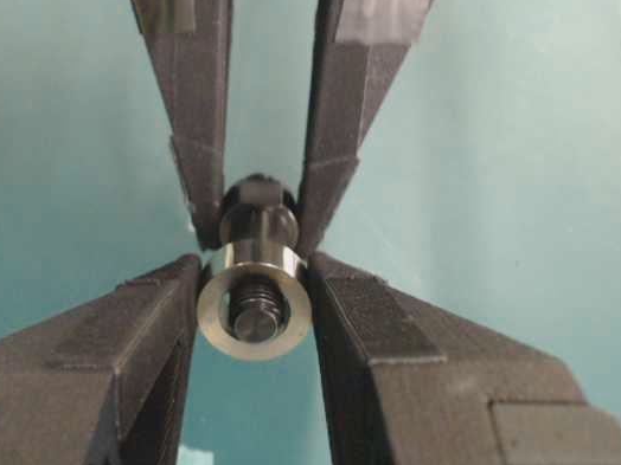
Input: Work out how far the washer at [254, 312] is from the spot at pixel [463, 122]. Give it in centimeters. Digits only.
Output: 16.0
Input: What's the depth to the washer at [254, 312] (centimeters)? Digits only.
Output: 15.4
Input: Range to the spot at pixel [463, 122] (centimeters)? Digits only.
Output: 28.6
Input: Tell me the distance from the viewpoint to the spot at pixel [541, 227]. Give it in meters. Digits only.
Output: 0.269
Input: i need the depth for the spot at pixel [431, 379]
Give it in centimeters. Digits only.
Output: 8.2
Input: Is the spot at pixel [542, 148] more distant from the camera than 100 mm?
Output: Yes.
